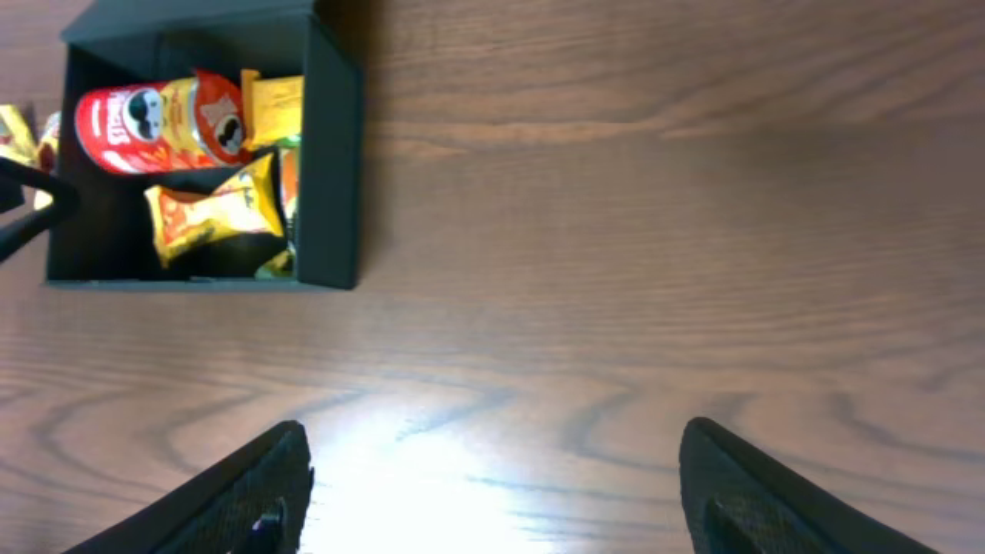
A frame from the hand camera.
Teleop here, how wide is the can located at (159, 128) so I can set the jaws? [cm]
Answer: 6.3 centimeters.
How far back from the lens is the can located at (159, 128)? [cm]
Answer: 35.1 centimeters.
camera to the yellow packet located at (196, 217) distance pls
[cm]
Answer: 37.0 centimeters.
I'd like to know the distance between the can located at (159, 128) and the yellow packet located at (196, 217). [cm]
Answer: 6.6 centimeters.
